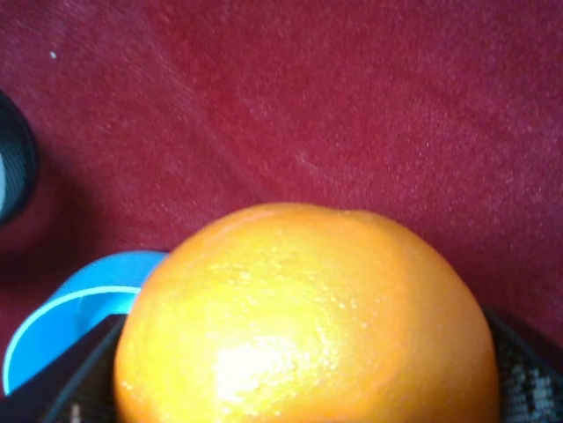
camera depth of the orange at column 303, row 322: 7.8 cm.
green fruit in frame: Nope.
